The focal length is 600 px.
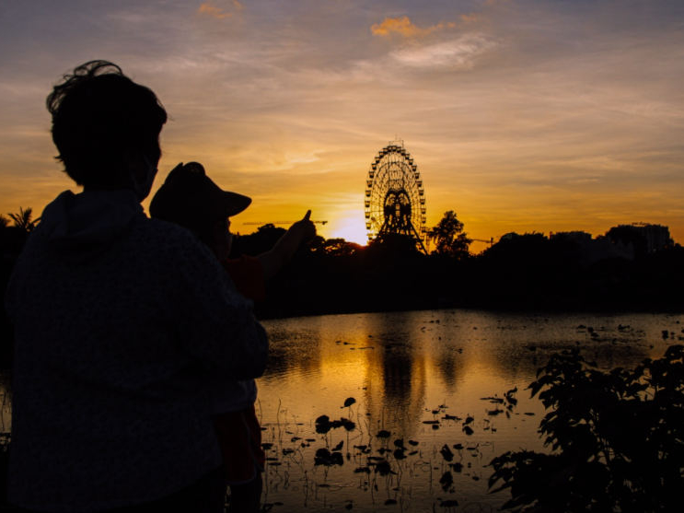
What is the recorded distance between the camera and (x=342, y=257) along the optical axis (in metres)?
44.4

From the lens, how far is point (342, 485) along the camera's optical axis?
5906mm

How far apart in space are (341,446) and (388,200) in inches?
1460

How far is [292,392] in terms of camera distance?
35.0ft

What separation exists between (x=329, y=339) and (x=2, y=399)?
11782 mm

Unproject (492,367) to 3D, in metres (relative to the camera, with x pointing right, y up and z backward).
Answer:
(3.37, -2.47, -13.34)

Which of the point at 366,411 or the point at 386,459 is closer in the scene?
the point at 386,459

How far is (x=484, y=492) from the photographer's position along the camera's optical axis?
5.67 meters

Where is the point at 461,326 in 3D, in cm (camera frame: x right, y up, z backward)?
(495, -290, -2469)

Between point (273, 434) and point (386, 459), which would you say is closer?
point (386, 459)

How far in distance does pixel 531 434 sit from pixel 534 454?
16.4 ft

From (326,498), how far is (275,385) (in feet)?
19.3

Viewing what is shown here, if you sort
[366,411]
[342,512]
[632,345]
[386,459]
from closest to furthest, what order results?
[342,512], [386,459], [366,411], [632,345]

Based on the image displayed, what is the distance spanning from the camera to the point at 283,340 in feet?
63.0

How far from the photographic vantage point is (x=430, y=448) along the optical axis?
704 cm

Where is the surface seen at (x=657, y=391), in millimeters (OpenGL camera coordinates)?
(1486, -638, -2807)

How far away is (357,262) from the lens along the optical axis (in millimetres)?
45118

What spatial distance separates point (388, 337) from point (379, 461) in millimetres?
14271

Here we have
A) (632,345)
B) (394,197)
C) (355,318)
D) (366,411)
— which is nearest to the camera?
(366,411)

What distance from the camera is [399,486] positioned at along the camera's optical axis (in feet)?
19.1

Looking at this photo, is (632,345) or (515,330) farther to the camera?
(515,330)

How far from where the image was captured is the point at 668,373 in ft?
9.66

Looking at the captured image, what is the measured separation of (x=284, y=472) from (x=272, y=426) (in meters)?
1.91
